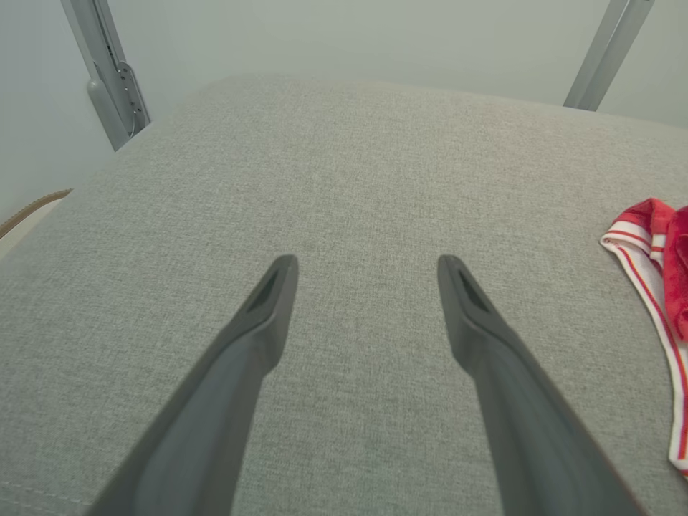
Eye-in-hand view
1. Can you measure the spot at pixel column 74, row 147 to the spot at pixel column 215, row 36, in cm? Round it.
About 35 cm, straight-line.
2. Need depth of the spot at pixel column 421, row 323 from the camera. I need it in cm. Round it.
It's 20 cm away.
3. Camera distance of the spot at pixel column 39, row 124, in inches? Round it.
It's about 22 in away.
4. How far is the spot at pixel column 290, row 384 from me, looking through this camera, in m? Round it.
0.18 m or so.
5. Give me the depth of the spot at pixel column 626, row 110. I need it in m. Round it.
Around 0.67 m.
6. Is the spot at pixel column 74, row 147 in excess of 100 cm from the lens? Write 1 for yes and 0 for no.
0
